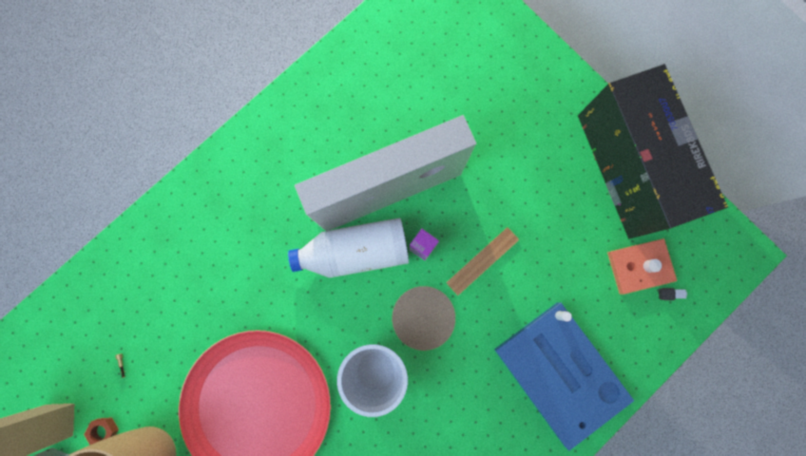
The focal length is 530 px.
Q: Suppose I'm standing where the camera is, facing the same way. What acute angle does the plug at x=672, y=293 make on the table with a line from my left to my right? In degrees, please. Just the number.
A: 0
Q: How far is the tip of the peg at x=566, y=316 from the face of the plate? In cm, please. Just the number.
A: 3
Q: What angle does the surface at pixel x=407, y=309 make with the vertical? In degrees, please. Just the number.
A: 90
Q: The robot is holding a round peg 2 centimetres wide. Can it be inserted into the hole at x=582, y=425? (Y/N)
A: N
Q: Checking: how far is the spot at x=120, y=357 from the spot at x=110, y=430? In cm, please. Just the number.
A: 9
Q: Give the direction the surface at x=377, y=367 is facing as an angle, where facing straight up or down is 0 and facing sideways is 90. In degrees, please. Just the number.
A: 0
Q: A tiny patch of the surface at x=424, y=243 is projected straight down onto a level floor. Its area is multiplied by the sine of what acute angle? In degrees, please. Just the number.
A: 90
